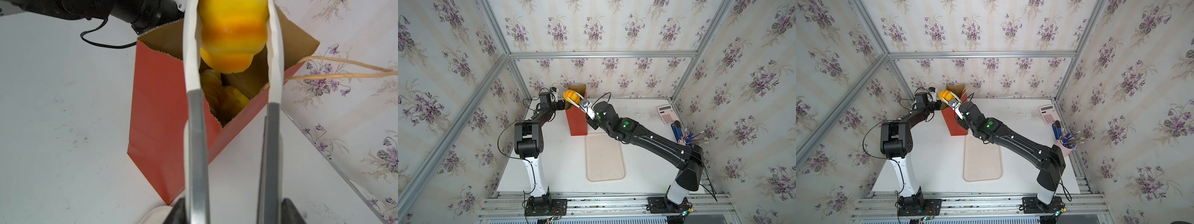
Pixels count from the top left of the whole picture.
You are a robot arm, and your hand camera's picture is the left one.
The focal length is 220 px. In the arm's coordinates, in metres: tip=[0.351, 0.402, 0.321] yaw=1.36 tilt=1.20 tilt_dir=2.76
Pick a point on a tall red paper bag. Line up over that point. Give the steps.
Tall red paper bag: at (161, 102)
Where the gripper would land: (231, 210)
Gap right in the picture ≈ -0.039 m
Gap up in the picture ≈ 0.102 m
Picture right, in the arm's axes = (cos(yaw), sin(yaw)) = (cos(1.36), sin(1.36)) = (0.209, 0.978)
Picture up, in the arm's axes = (-sin(yaw), cos(yaw)) = (-0.978, 0.209)
Move = gap right × picture right + gap up × picture up = -0.039 × (0.209, 0.978) + 0.102 × (-0.978, 0.209) = (-0.108, -0.017) m
Goal = tip + move = (0.351, 0.402) + (-0.108, -0.017) = (0.243, 0.385) m
Distance to move = √((-0.108)² + (-0.017)²) = 0.109 m
Already lined up (within 0.02 m)? 0.109 ≥ 0.02, so no
